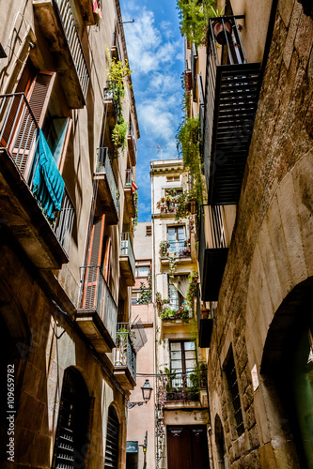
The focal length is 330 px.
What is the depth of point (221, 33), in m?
4.270
